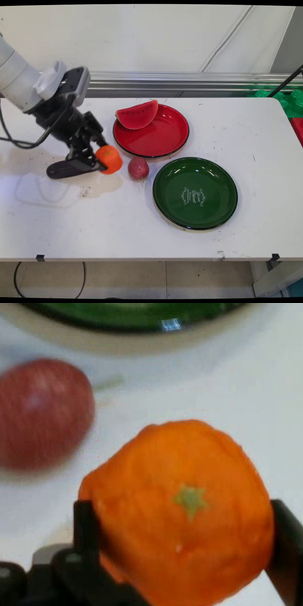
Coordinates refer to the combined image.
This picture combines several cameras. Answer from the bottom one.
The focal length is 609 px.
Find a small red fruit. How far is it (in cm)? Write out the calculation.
Location: (32, 413)
Opposite edges: (4, 370), (63, 459)
Span in pixels = √((63 − 4)² + (459 − 370)²) = 107 px
Physical span ≈ 5.7 cm
Depth = focal length × physical span / span in pixels = 609 × 5.7 / 107 = 32.4 cm
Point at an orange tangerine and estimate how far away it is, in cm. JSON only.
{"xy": [180, 510], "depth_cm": 15.5}
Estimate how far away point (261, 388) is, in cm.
35.4
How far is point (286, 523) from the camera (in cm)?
15.9
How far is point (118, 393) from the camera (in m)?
0.358
